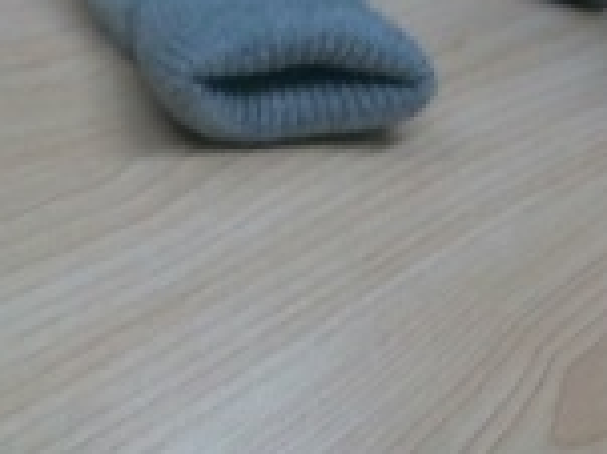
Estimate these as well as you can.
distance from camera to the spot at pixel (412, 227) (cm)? Approximately 23.5 centimeters
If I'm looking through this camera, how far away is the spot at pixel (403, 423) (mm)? Approximately 178 millimeters
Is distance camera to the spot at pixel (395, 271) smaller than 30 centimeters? Yes
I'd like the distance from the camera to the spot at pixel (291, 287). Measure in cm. Approximately 20.8 centimeters
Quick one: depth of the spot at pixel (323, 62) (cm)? Approximately 25.1 centimeters
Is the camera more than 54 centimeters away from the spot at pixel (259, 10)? No
